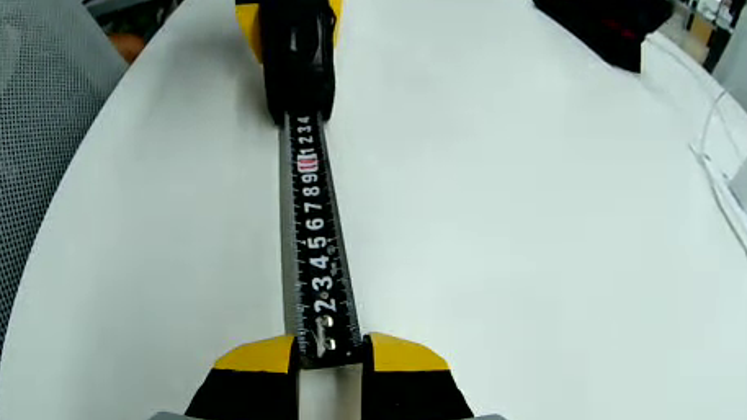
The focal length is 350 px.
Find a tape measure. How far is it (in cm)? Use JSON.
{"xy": [321, 312], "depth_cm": 12.1}
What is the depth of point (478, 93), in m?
0.257
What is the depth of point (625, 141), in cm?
22.2
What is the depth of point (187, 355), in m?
0.117
